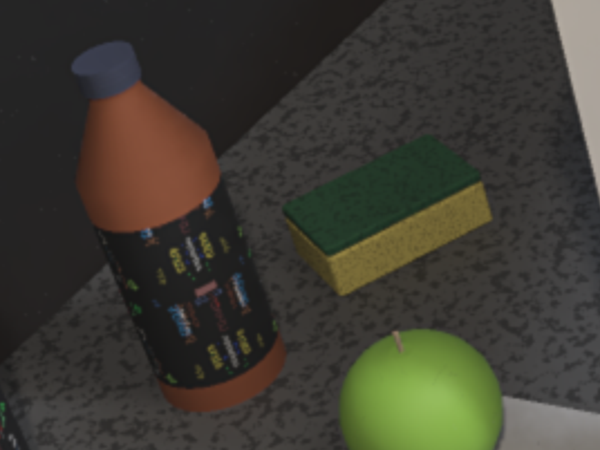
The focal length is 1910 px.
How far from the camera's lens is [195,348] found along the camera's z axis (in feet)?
3.066

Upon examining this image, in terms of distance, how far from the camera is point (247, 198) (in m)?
1.123

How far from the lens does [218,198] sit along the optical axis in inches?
35.99

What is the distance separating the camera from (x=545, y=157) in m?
1.065

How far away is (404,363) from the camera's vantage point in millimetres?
827

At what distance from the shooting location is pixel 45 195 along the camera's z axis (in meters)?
1.164

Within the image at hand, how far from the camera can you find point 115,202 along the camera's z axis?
0.893m

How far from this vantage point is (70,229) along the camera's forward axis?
118.4 centimetres

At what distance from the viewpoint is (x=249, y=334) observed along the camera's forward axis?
943mm
